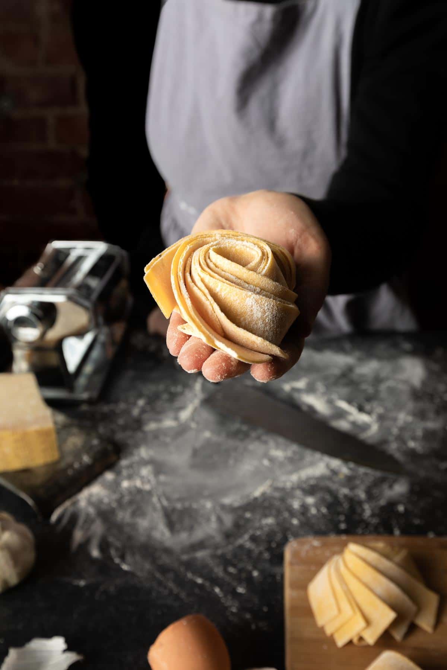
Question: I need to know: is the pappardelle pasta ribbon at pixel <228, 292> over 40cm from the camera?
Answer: yes

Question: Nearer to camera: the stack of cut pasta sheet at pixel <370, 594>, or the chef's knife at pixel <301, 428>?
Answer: the stack of cut pasta sheet

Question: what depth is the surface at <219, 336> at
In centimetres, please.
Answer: 62.6cm

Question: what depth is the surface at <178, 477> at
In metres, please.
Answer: 0.828m

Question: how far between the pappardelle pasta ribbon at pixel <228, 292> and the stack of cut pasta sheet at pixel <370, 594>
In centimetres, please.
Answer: 23.0cm

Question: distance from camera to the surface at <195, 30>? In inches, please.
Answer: 37.3in

